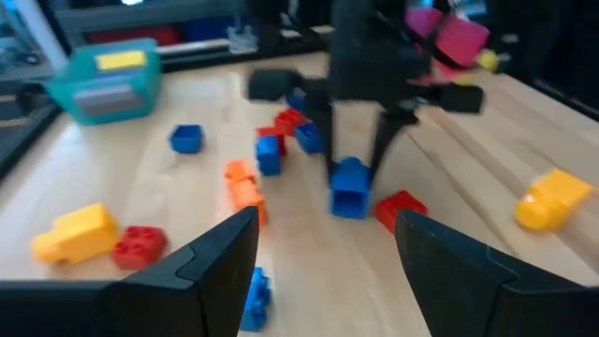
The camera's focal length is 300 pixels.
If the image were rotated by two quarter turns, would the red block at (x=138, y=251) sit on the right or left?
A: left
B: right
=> B
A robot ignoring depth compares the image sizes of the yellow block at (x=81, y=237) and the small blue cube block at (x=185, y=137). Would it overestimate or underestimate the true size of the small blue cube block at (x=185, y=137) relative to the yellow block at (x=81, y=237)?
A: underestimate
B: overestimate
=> A
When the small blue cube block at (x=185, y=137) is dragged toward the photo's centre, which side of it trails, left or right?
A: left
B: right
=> A
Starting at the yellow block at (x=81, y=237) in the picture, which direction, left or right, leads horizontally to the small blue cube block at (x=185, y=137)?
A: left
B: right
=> B
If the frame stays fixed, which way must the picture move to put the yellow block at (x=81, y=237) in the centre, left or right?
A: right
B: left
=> A
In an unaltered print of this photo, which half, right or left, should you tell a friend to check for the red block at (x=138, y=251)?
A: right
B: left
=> B
